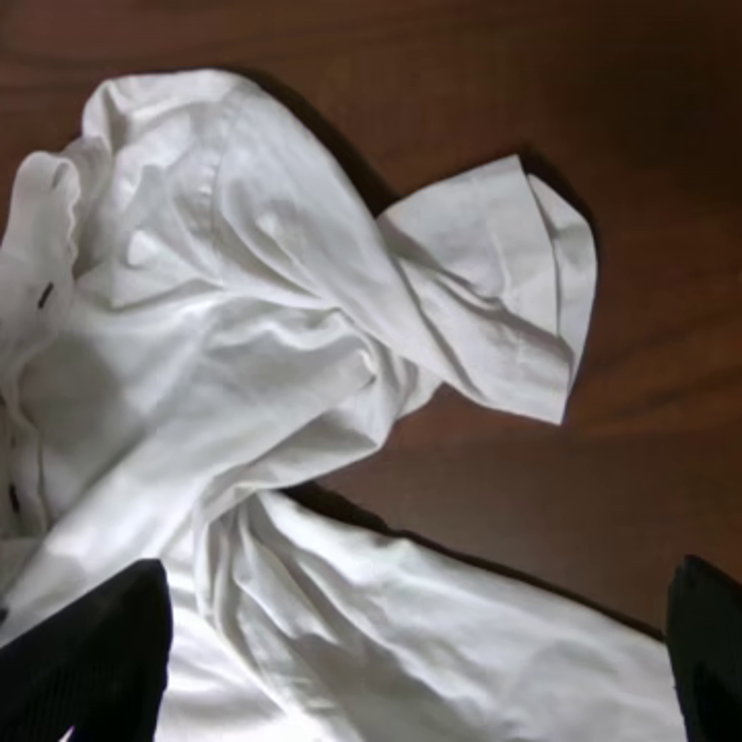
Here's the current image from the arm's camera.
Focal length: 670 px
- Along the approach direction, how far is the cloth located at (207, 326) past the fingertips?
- Around 22.9 centimeters.
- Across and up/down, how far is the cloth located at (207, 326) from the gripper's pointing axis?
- Left by 10.1 centimeters / down by 4.4 centimeters.
